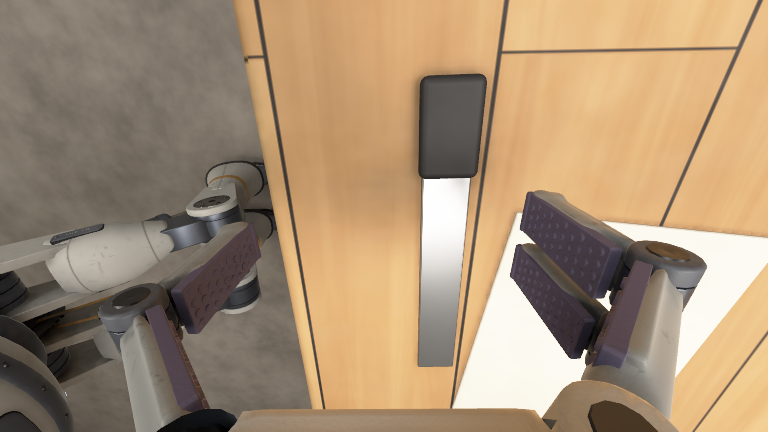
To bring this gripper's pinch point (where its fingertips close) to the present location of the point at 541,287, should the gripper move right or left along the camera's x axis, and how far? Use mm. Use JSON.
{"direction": "right", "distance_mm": 61}

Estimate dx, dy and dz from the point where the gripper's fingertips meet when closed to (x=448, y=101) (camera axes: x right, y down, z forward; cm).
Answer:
(3.2, -6.9, 1.3)

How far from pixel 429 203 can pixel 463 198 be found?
2.1cm

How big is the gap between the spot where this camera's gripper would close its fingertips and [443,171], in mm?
56

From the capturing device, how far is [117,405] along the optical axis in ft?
4.807

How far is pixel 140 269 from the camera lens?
0.484 metres

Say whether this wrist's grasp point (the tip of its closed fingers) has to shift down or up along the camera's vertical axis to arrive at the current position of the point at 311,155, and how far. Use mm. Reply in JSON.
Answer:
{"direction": "up", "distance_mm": 46}

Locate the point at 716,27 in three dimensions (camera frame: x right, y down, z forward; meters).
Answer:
(0.163, -0.093, 0.137)

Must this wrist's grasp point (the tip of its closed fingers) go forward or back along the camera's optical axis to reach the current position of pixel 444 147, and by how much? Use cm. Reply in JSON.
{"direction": "forward", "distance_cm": 2.3}

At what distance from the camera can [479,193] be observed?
0.174m

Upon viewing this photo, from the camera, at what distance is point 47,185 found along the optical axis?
963 millimetres

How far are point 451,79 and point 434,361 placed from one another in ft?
0.691

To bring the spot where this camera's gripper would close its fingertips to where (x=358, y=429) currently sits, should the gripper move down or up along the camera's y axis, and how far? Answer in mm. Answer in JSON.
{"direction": "down", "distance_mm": 19}

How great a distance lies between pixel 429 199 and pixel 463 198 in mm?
21

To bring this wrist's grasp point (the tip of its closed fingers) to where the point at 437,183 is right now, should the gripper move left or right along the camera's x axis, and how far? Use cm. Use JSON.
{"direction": "right", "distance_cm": 3.1}

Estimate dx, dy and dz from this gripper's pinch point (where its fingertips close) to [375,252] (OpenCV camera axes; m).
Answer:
(-0.007, 0.015, 0.062)

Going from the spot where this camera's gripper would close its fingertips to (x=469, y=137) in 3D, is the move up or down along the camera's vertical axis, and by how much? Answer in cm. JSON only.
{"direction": "up", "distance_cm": 5.3}

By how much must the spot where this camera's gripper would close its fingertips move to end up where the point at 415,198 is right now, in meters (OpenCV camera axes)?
(0.018, -0.021, 0.045)

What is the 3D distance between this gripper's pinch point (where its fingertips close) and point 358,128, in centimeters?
6.8

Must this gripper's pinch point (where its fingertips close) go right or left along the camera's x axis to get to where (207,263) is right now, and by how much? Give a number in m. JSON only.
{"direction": "left", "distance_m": 0.063}
